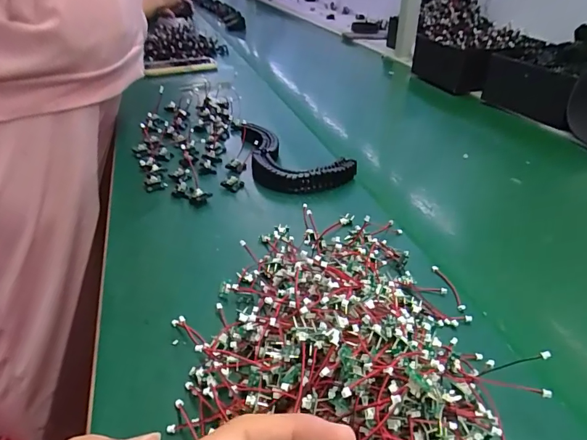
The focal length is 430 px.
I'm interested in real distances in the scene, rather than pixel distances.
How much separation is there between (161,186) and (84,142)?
13.5 cm

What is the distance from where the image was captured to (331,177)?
0.53 metres

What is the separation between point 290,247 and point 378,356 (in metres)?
0.17

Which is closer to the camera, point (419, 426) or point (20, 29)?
point (419, 426)

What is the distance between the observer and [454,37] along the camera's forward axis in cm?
105.7

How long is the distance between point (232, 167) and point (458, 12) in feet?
3.77

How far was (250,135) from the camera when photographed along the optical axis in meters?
0.64

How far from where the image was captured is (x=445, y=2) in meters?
1.38

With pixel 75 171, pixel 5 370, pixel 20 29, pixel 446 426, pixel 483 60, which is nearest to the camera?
pixel 446 426

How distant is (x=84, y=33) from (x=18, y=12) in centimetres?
6.2

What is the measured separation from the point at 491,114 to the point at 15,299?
0.97m

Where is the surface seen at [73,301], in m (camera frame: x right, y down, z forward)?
(-0.351, 0.130, 0.681)

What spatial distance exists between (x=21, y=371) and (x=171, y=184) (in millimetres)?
408

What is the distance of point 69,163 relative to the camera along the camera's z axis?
56.4 centimetres

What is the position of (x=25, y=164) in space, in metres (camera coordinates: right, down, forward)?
(-0.328, -0.068, 0.523)

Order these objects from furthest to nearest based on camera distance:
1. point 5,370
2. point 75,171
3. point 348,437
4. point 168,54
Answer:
1. point 168,54
2. point 5,370
3. point 75,171
4. point 348,437

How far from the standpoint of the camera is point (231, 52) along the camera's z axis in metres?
1.17

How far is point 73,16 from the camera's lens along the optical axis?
0.46 metres

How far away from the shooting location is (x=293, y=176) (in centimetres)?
51.8

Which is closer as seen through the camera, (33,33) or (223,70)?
(33,33)

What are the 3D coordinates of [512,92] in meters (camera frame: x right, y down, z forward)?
(0.434, -0.253, 0.849)

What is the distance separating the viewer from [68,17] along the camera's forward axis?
0.45 meters
